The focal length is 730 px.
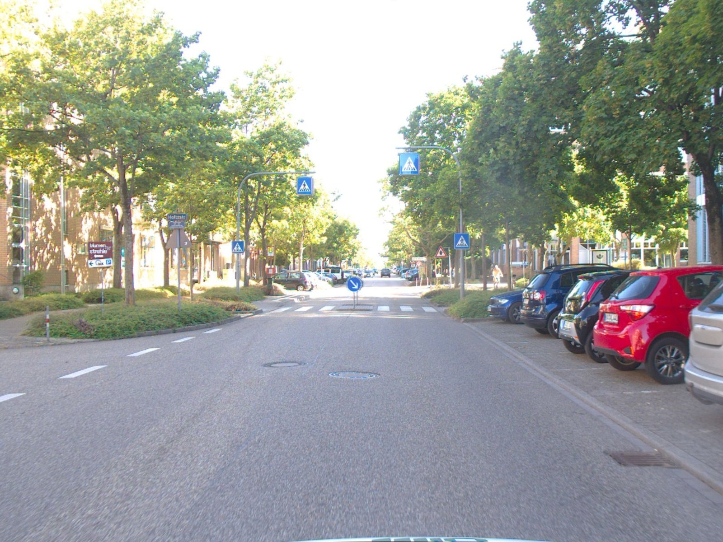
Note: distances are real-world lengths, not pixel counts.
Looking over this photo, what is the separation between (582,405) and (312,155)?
39.4 metres

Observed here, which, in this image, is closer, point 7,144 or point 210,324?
point 7,144

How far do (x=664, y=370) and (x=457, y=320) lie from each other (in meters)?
14.2

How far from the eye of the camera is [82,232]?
43059 mm

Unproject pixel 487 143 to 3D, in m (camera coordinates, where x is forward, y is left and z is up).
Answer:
(18.92, -3.29, 3.18)

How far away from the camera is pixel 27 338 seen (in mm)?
19196

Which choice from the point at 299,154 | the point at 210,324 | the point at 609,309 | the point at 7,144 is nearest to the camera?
the point at 609,309

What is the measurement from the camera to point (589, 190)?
2414 cm

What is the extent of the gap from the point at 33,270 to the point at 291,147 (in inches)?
571

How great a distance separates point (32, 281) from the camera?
35402mm

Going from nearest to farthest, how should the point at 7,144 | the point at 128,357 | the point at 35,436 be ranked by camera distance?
the point at 35,436, the point at 128,357, the point at 7,144

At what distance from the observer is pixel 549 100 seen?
19.6 meters

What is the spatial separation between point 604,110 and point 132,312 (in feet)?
45.1

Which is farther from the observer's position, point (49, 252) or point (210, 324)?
point (49, 252)

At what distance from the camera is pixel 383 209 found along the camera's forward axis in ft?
237

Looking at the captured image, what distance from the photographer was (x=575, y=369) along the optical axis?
37.2 ft

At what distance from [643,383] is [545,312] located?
6826mm

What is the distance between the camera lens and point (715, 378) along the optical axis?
6.68 meters

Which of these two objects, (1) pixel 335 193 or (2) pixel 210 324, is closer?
(2) pixel 210 324

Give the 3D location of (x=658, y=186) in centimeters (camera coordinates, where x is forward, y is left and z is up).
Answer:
(2419, -999, 271)

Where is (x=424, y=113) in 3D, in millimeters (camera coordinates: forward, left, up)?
(45025, -3883, 9316)

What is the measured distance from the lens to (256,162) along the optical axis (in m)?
40.1

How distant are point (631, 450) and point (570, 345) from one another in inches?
282
